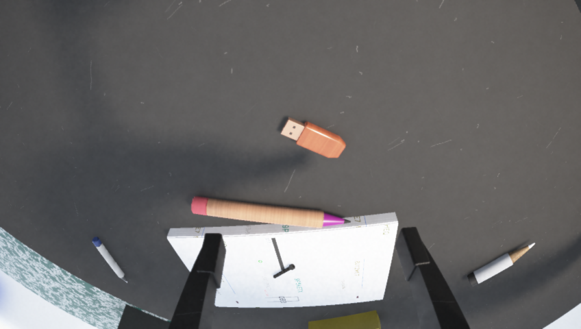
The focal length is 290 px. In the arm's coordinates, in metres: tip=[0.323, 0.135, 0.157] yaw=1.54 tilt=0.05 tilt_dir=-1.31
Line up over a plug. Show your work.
Plug: pixel (314, 138)
Going straight down, the gripper lands at: (309, 147)
Error right in the image ≈ 0.002 m
Error up in the image ≈ 0.008 m
Image right, in the arm's axes = (cos(yaw), sin(yaw)) = (cos(1.54), sin(1.54)) = (0.031, 1.000)
Image up, in the arm's axes = (-sin(yaw), cos(yaw)) = (-1.000, 0.031)
Move = error right · image right + error up · image up = 0.002 · (0.031, 1.000) + 0.008 · (-1.000, 0.031) = (-0.008, 0.002) m
Goal = tip + move = (0.323, 0.135) + (-0.008, 0.002) = (0.315, 0.137) m
Distance to move = √((-0.008)² + 0.002²) = 0.008 m
Lined up before the move (within 0.02 m)? 0.008 < 0.02, so yes
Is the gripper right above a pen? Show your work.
Pen: pixel (108, 258)
Going straight down, the gripper lands at: (309, 147)
Error right in the image ≈ -0.247 m
Error up in the image ≈ -0.167 m
Image right, in the arm's axes = (cos(yaw), sin(yaw)) = (cos(1.54), sin(1.54)) = (0.031, 1.000)
Image up, in the arm's axes = (-sin(yaw), cos(yaw)) = (-1.000, 0.031)
Move = error right · image right + error up · image up = -0.247 · (0.031, 1.000) + (-0.167) · (-1.000, 0.031) = (0.159, -0.252) m
Goal = tip + move = (0.323, 0.135) + (0.159, -0.252) = (0.482, -0.117) m
Distance to move = √(0.159² + (-0.252)²) = 0.298 m
Lined up (within 0.02 m)? 0.298 ≥ 0.02, so no
